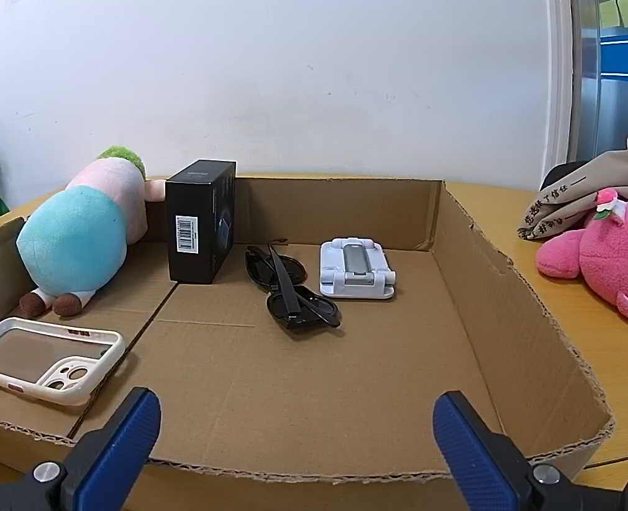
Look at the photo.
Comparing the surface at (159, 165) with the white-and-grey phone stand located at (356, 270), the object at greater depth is the surface at (159, 165).
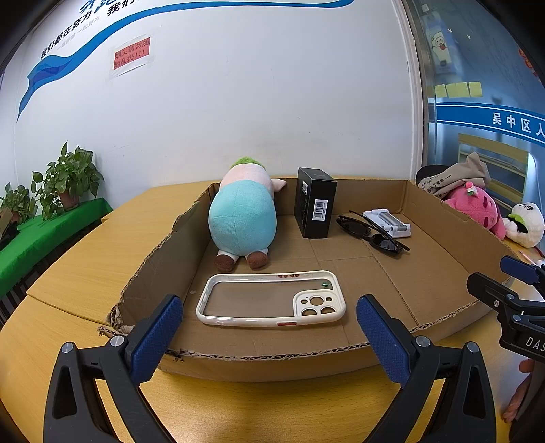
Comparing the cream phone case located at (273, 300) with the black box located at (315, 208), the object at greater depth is the black box.
